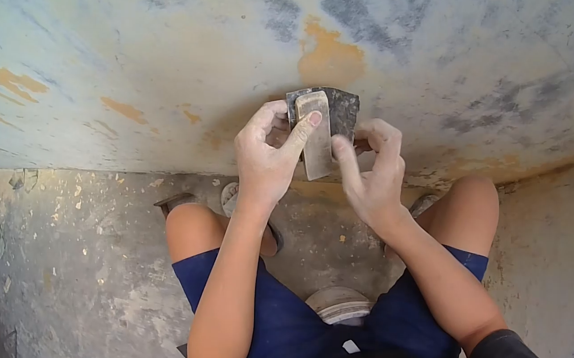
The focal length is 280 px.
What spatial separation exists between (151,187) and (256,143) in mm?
805

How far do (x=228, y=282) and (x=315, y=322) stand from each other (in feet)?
0.706

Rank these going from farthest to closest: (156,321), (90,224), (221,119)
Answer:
(90,224) > (156,321) > (221,119)

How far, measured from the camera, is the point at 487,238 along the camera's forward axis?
35.9cm

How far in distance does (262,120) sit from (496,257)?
2.666 feet

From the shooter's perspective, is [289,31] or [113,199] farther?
[113,199]

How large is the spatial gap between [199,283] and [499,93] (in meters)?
0.497

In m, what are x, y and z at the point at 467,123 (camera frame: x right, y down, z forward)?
(0.281, -0.094, 0.359)

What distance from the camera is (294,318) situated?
0.418 metres

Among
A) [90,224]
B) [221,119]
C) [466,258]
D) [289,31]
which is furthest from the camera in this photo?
[90,224]

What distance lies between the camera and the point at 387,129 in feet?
0.916

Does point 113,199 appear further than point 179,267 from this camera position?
Yes

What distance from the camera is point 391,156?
287 mm

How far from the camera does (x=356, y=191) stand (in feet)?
1.061

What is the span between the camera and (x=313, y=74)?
12.11 inches

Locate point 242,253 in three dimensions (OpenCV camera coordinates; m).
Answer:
(-0.054, 0.088, 0.319)

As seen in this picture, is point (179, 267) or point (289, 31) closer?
point (289, 31)

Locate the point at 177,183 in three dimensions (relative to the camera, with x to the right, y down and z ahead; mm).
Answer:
(-395, 12, 940)

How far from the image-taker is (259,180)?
0.306 m

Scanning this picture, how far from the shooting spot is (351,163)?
317mm

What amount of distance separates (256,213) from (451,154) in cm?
43.4

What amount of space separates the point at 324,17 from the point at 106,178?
1098 mm

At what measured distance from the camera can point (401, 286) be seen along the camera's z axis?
447 mm
